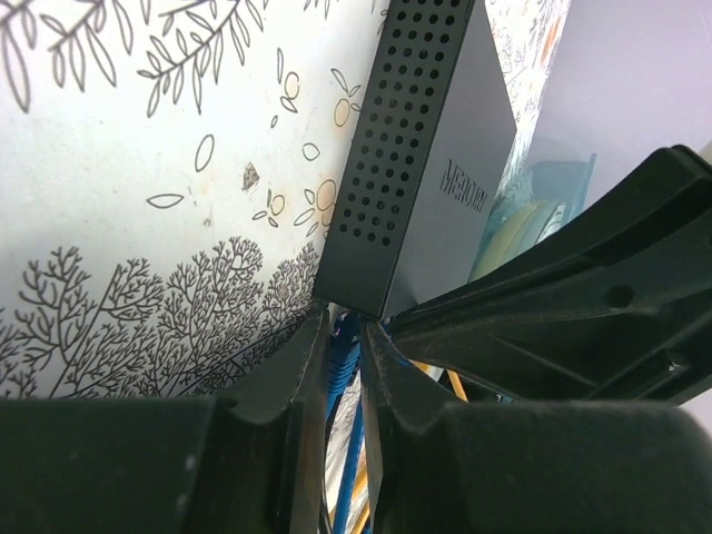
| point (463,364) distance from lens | 17.5 centimetres |
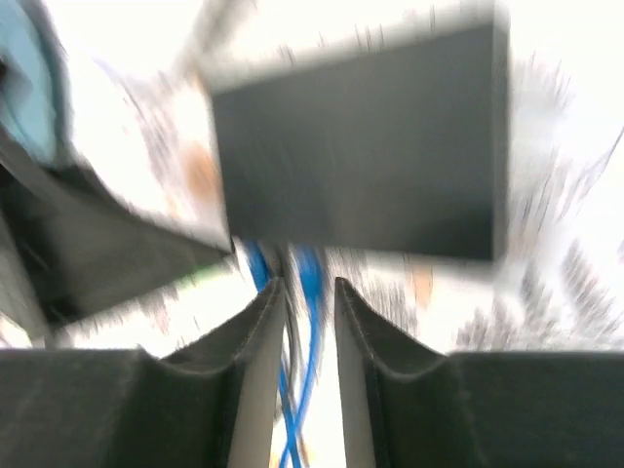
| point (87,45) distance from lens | 35.6 centimetres |
